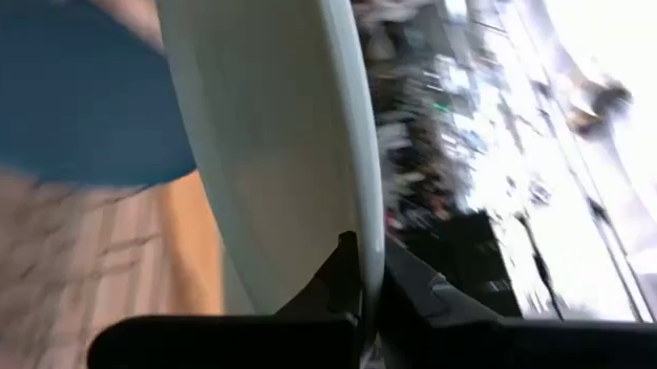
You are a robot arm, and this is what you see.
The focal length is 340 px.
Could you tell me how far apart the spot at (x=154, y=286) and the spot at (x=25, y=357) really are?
18.5 centimeters
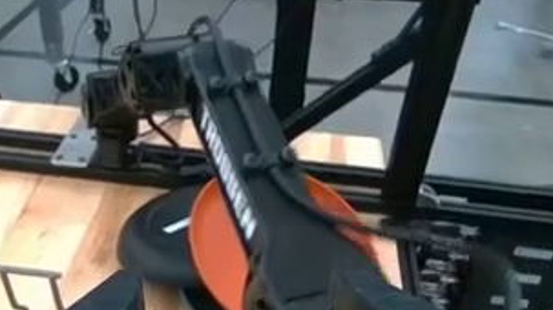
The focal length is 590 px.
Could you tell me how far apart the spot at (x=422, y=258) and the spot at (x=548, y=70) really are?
260.9 centimeters
